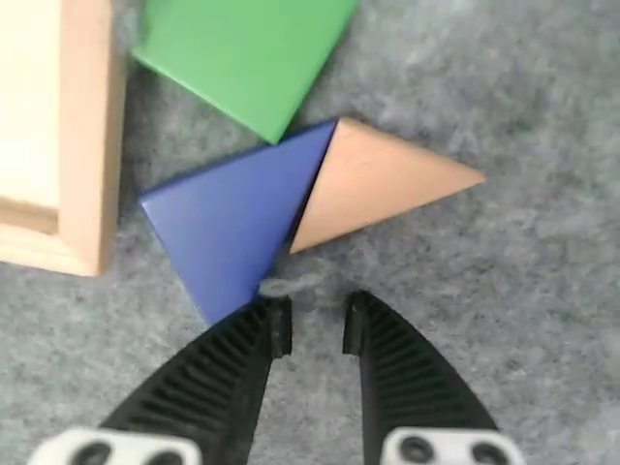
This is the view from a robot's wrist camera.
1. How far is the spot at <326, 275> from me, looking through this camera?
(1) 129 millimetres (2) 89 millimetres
1
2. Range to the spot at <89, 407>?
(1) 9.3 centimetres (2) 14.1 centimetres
2
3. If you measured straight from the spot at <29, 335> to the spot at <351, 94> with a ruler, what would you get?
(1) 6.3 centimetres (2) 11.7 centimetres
2
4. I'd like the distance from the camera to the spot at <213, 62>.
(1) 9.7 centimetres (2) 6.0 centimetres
1
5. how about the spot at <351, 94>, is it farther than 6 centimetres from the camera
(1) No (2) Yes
2
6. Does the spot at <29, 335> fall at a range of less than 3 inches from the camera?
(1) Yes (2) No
2
